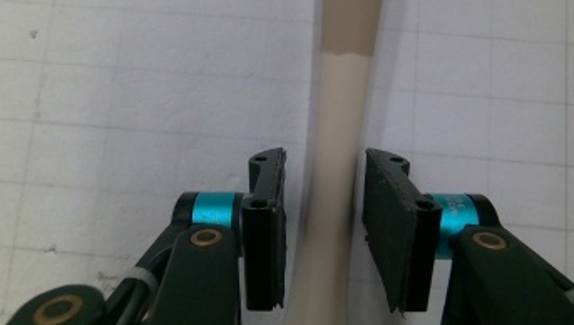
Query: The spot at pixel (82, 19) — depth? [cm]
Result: About 11.8 cm.
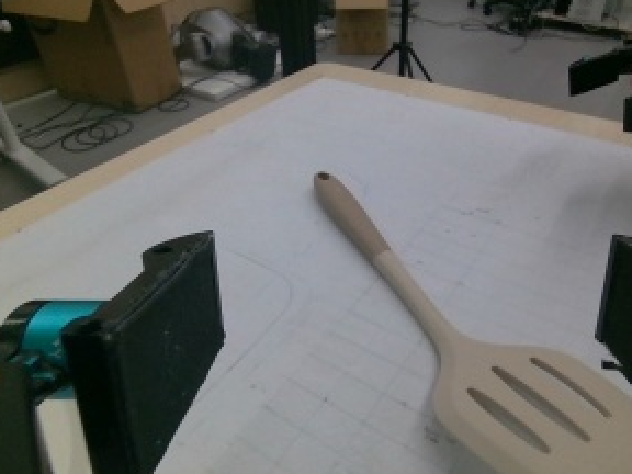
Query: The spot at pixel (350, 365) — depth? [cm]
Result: About 26.3 cm.
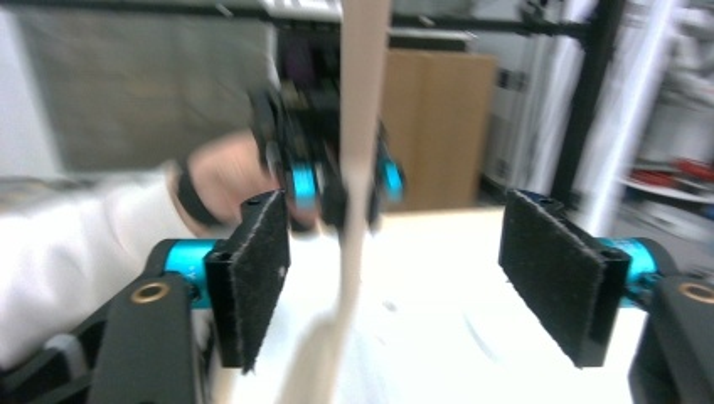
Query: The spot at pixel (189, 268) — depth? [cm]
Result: About 7.5 cm.
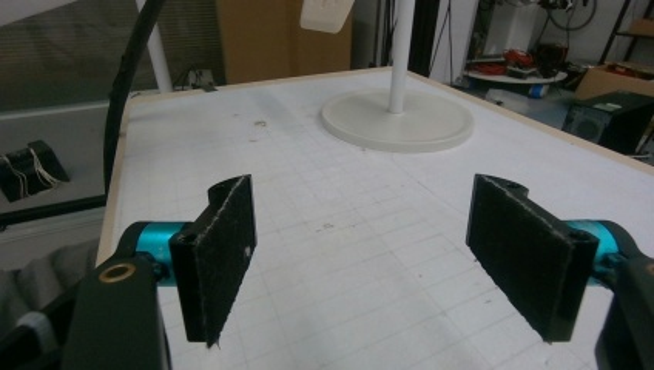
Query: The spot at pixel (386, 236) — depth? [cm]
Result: About 26.7 cm.
